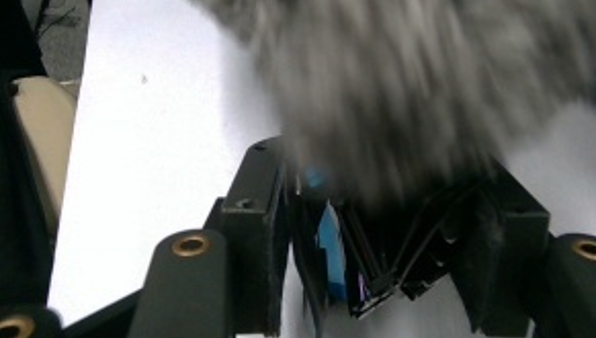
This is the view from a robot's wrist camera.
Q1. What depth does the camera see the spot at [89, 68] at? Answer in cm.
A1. 17.0 cm

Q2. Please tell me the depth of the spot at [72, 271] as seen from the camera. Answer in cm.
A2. 13.0 cm

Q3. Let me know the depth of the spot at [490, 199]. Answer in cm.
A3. 7.0 cm

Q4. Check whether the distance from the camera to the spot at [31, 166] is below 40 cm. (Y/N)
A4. Y

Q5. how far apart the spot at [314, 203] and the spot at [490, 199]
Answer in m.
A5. 0.032 m

